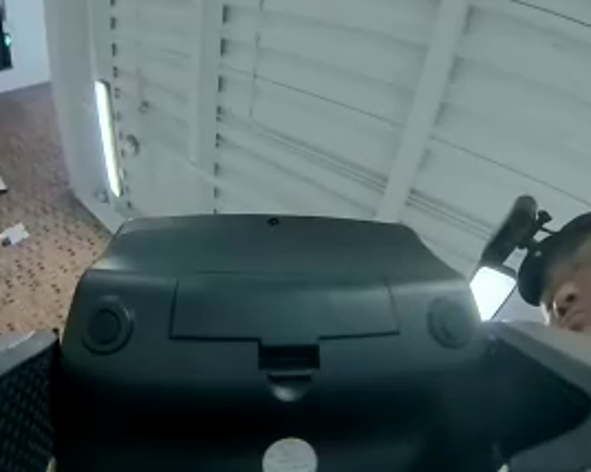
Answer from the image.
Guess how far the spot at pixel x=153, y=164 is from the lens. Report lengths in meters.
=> That's 3.09 meters.
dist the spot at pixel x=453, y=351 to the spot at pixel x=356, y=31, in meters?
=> Roughly 1.77 meters in a straight line.
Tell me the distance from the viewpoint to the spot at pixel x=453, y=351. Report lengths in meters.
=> It's 0.12 meters away.
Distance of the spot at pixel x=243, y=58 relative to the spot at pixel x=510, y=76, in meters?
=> 1.55 meters
